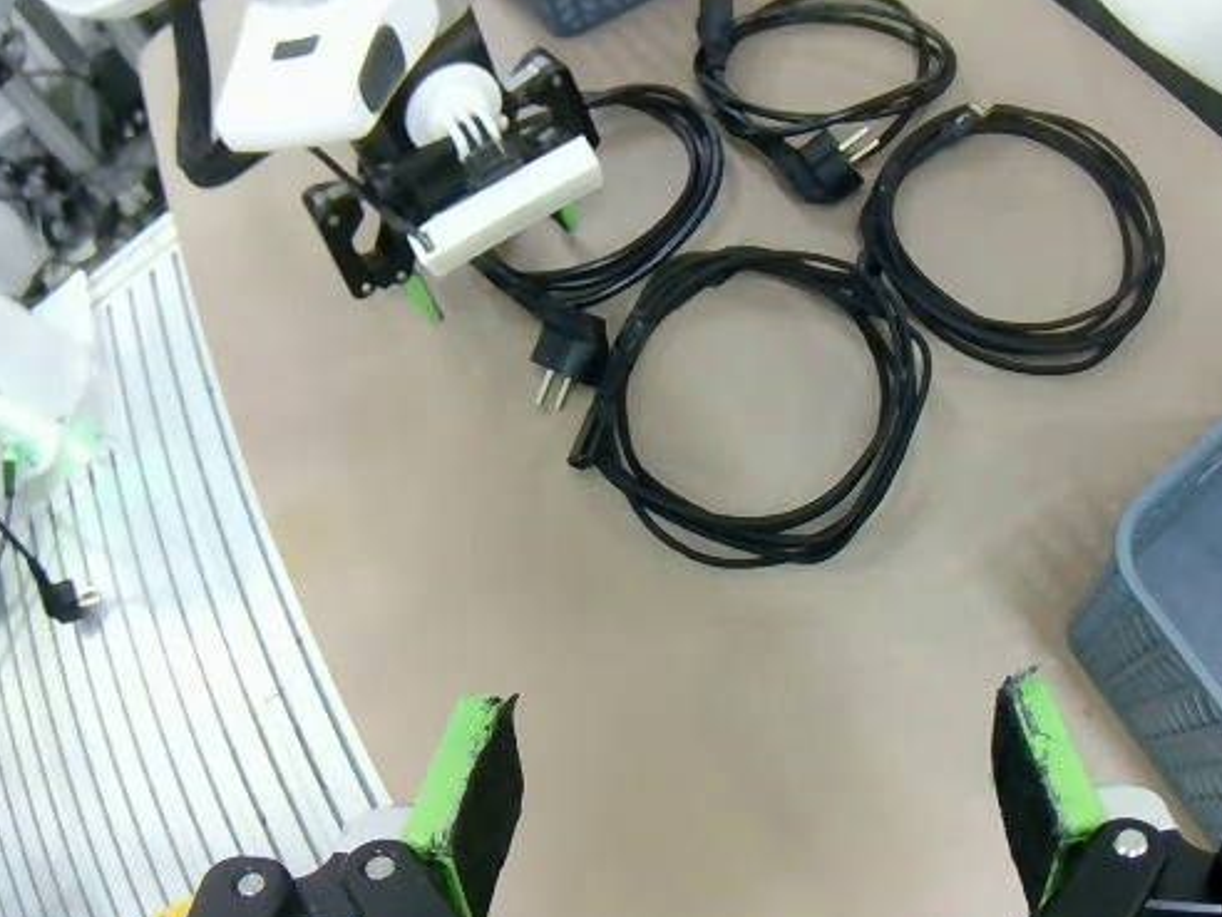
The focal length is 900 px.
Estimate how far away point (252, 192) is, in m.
0.558
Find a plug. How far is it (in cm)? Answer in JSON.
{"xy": [572, 346], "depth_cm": 43.3}
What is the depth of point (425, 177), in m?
0.307
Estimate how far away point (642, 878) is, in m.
0.367
